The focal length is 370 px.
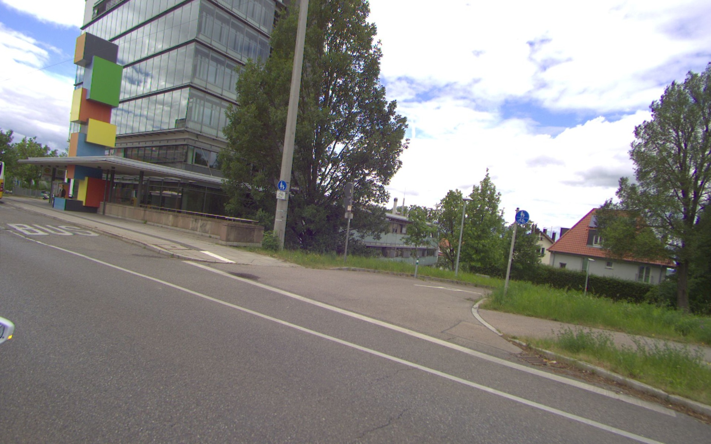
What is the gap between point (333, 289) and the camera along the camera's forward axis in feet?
31.0

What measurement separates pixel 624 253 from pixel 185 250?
33.1 m

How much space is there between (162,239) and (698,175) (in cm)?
3883

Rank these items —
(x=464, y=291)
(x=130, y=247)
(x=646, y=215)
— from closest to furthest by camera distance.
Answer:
1. (x=130, y=247)
2. (x=464, y=291)
3. (x=646, y=215)

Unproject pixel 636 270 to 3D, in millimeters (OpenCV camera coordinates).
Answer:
(32843, 4361, 42985)

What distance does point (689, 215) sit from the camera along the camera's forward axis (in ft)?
97.9

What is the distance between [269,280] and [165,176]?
65.6 ft

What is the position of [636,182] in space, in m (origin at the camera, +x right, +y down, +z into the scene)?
(25.31, -4.32, 33.08)

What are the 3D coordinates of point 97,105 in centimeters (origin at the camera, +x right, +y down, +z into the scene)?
(-1883, -883, 2652)

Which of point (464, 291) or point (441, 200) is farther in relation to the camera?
point (441, 200)

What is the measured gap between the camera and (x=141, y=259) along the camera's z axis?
10342 millimetres

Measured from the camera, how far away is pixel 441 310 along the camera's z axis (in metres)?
8.80

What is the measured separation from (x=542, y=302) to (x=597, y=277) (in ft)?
133

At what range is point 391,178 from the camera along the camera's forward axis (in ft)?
70.7

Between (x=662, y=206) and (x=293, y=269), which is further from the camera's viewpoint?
(x=662, y=206)

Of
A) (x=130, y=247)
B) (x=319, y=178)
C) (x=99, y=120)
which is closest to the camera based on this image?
(x=130, y=247)

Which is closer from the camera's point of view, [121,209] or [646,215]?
[121,209]

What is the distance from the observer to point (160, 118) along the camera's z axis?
29216 mm

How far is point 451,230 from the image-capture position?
33295 mm

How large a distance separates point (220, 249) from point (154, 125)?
2197cm

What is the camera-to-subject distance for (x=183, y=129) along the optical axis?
2670cm

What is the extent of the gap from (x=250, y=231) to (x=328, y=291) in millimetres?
7843

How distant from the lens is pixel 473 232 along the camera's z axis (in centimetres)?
2747
